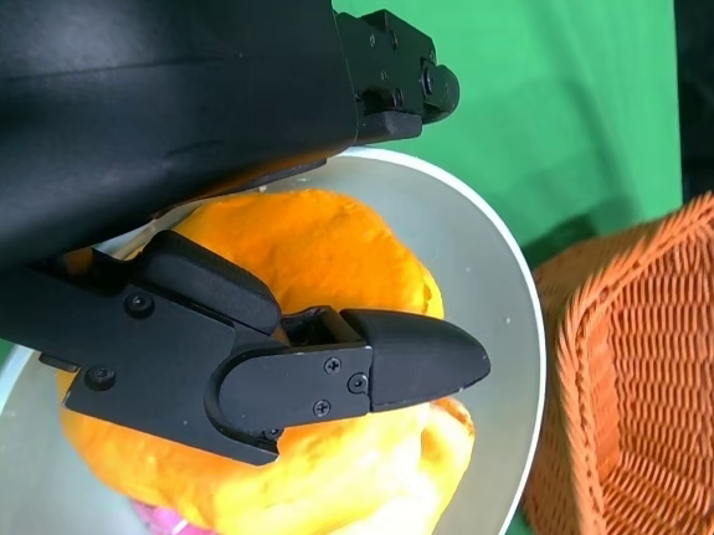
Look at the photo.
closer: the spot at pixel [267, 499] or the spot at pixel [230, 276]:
spot at pixel [230, 276]
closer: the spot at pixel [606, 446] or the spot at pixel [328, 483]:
spot at pixel [328, 483]
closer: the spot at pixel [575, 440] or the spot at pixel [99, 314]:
spot at pixel [99, 314]
